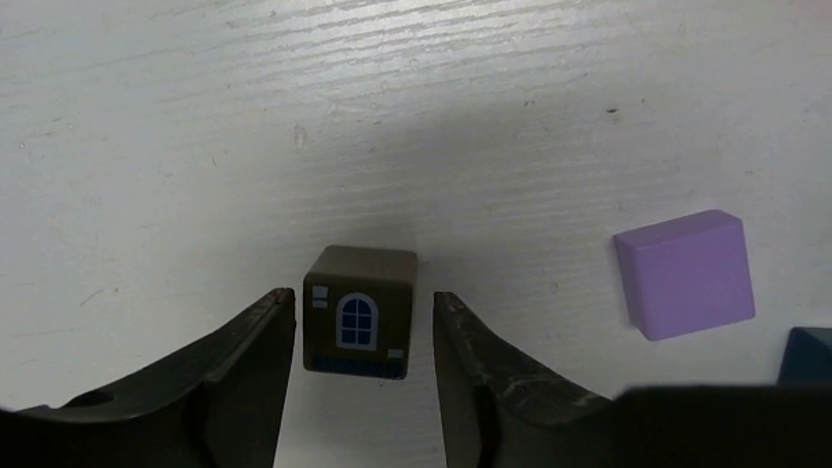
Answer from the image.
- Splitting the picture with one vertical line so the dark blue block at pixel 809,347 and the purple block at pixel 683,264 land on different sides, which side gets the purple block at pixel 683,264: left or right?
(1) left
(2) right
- 1
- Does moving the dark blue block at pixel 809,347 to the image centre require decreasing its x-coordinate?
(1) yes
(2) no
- 1
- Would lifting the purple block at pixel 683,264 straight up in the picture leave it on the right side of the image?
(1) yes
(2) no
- 1
